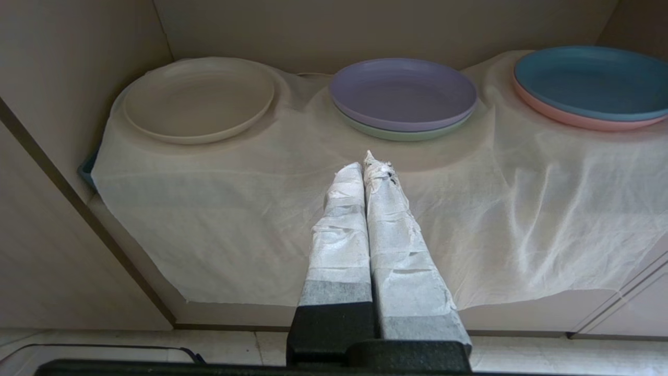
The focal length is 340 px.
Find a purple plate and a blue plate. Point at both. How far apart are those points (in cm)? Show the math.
Purple plate: pixel (400, 94), depth ~ 48.2 cm
Blue plate: pixel (601, 82), depth ~ 48.5 cm
Offset across the image ~ 29.6 cm
Depth offset = 48.5 - 48.2 = 0.3 cm
Straight-line distance = sqrt(offset across the image**2 + depth offset**2) = sqrt(29.6**2 + 0.3**2) = 29.6 cm
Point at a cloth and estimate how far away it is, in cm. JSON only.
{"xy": [536, 194], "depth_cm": 40.3}
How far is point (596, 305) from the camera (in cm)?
60.4
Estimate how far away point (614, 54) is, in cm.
49.6
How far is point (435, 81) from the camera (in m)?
0.489
